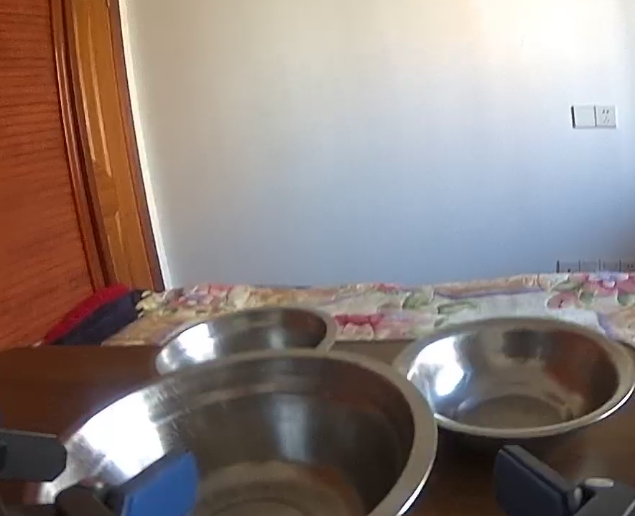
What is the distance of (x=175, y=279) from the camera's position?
237.9 centimetres

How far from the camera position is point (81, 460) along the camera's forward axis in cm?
17.6

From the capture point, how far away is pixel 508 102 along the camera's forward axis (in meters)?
1.74

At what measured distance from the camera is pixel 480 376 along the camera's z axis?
0.898ft

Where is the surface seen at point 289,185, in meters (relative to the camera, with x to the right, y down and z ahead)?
(-0.110, -0.291, 2.082)

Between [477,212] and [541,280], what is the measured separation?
28.74 inches

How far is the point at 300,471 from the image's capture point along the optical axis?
23.3cm

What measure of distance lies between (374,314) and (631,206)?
1163 millimetres

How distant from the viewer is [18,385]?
412mm

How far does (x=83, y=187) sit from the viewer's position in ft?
4.18

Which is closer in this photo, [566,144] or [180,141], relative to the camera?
[566,144]

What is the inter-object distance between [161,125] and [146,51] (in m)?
0.35

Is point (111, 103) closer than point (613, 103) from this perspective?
No

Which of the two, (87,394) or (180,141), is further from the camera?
(180,141)

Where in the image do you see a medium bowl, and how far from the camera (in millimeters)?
(246, 337), 356 millimeters

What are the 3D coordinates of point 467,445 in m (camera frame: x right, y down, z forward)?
(0.069, 0.086, 0.225)

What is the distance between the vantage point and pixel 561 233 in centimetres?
177.9

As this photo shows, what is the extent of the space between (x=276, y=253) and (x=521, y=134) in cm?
107.7

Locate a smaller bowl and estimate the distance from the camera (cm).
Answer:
(518, 376), 26.9 cm
